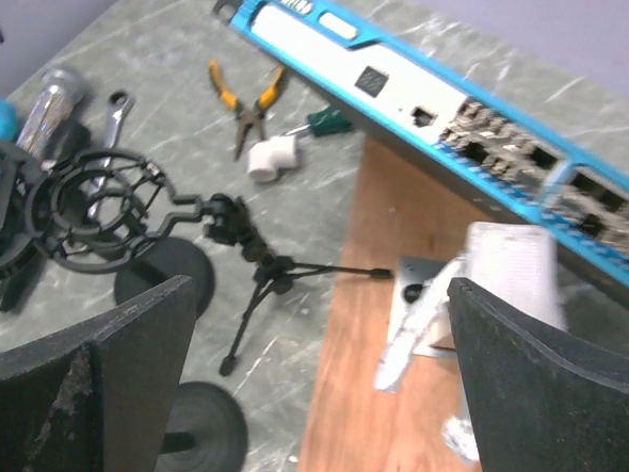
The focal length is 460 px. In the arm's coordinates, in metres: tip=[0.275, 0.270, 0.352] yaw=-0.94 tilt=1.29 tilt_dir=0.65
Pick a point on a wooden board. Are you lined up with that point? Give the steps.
Wooden board: at (356, 401)
Where the gripper would land if lowered straight down: (356, 385)
Gap right in the picture ≈ 0.000 m
Gap up in the picture ≈ -0.014 m
Picture right, in the arm's axes = (cos(yaw), sin(yaw)) = (cos(-0.94), sin(-0.94)) = (0.590, -0.808)
Picture up, in the arm's axes = (-sin(yaw), cos(yaw)) = (0.808, 0.590)
Move = gap right × picture right + gap up × picture up = 0.000 × (0.590, -0.808) + (-0.014) × (0.808, 0.590) = (-0.011, -0.008) m
Goal = tip + move = (0.275, 0.270) + (-0.011, -0.008) = (0.264, 0.262) m
Length of the move = √((-0.011)² + (-0.008)²) = 0.014 m
Lined up (within 0.02 m)? 0.014 < 0.02, so yes
